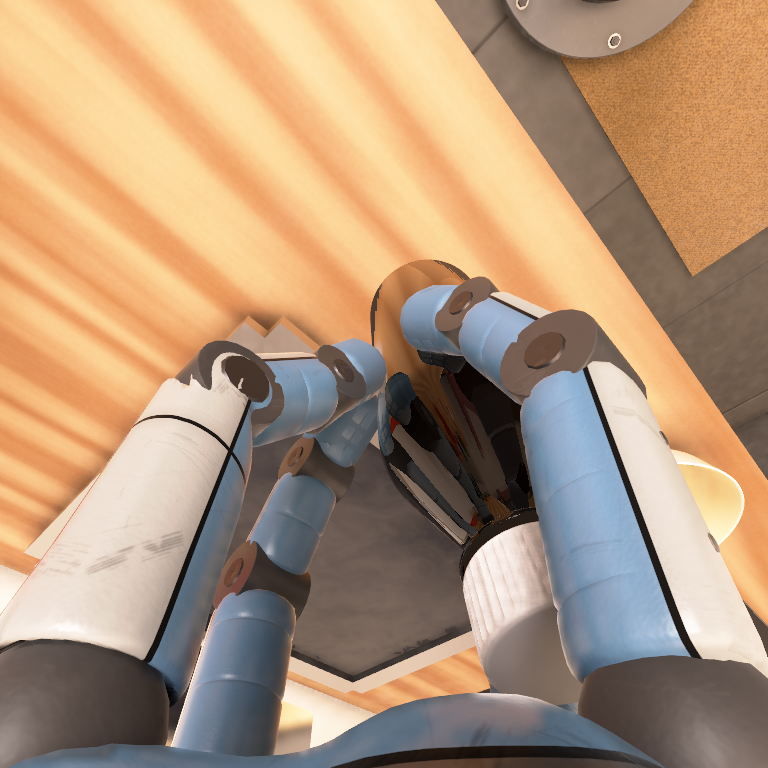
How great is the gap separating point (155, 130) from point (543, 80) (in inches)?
40.93

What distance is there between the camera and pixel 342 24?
0.276 m

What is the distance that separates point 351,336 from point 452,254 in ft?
0.363

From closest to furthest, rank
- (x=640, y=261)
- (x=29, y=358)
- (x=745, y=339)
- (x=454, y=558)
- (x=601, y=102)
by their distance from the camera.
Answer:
(x=29, y=358) → (x=454, y=558) → (x=601, y=102) → (x=640, y=261) → (x=745, y=339)

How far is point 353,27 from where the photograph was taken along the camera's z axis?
10.90 inches

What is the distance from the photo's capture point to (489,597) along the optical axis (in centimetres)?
7.4

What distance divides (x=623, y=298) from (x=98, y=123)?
41.1cm

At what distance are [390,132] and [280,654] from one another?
0.312m

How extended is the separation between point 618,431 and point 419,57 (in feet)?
1.017

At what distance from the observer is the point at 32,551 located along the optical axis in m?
0.541

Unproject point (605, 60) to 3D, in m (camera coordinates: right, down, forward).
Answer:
(0.492, -0.719, 1.015)

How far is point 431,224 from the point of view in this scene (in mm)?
345

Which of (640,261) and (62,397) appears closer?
(62,397)

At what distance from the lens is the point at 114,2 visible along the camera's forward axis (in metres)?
0.270

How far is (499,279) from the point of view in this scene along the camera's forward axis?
0.371 metres

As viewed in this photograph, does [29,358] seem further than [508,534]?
Yes

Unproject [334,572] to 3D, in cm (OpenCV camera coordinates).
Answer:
(-6.3, 24.1, 58.5)

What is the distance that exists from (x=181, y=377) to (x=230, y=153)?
0.298m

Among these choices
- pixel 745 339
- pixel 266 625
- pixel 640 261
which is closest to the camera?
pixel 266 625

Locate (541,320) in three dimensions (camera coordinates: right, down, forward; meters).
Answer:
(0.027, -0.011, 0.080)

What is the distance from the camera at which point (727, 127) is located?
1.092m

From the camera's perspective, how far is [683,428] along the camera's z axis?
0.465m

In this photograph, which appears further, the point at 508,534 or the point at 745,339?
the point at 745,339
